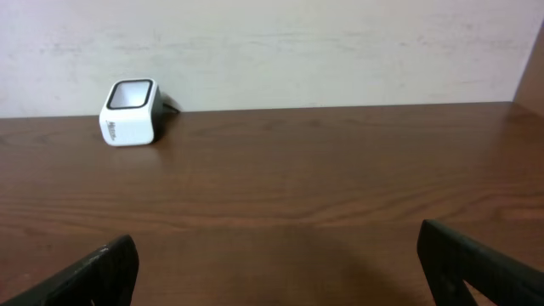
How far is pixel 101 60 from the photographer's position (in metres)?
0.552

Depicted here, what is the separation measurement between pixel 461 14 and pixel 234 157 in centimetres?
50.7

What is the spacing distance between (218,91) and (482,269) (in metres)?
0.570

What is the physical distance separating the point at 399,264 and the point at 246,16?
47.3cm

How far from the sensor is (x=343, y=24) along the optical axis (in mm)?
524

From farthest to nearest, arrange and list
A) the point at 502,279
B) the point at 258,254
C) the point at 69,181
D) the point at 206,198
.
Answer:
1. the point at 69,181
2. the point at 206,198
3. the point at 258,254
4. the point at 502,279

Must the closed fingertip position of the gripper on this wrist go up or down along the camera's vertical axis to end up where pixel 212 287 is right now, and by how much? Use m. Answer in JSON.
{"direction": "down", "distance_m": 0.093}

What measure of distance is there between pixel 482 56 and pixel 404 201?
1.383 feet

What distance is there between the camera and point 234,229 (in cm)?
32.0

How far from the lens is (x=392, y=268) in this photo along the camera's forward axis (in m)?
0.272

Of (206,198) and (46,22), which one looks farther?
(46,22)

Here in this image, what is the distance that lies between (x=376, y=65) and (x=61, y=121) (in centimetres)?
67.7

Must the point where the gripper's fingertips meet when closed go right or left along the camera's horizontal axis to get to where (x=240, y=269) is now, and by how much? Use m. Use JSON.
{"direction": "left", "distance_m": 0.029}

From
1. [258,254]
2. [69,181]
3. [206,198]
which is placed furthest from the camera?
[69,181]

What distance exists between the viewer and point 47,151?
480 millimetres

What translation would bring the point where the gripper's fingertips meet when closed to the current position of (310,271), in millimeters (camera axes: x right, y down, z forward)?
(41, 83, 176)

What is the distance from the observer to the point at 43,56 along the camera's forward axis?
548 mm

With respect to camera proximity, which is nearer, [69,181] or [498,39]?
[69,181]

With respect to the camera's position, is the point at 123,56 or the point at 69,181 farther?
the point at 123,56

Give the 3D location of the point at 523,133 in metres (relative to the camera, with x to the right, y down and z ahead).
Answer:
(0.468, -0.033, 0.504)

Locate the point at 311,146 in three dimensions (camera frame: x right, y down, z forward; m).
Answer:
(0.072, -0.009, 0.477)

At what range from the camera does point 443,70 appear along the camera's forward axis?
22.47 inches

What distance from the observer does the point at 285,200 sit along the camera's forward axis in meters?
0.361

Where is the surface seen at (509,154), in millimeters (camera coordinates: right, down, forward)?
(391, 4, 444)

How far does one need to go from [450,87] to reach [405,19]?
0.186 m

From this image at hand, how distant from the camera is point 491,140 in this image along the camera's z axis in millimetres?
484

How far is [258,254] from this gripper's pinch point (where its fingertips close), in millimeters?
208
